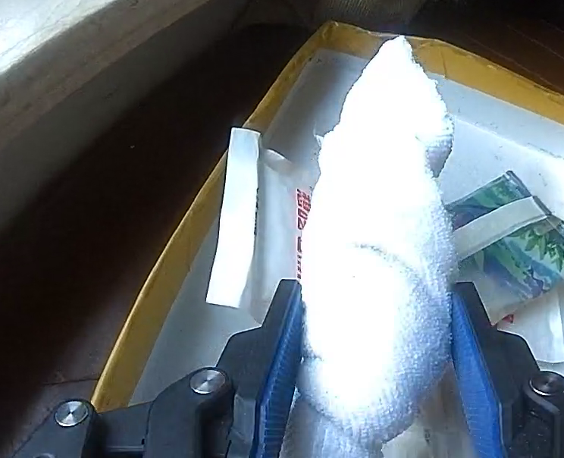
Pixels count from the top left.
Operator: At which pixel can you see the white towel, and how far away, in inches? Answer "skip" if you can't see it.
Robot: <383, 255>, 4.3 inches
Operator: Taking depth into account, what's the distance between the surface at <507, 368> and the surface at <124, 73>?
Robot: 8.3 inches
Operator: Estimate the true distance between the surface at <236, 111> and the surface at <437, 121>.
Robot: 5.9 inches
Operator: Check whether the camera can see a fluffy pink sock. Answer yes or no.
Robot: no
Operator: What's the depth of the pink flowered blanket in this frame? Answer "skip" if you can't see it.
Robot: skip
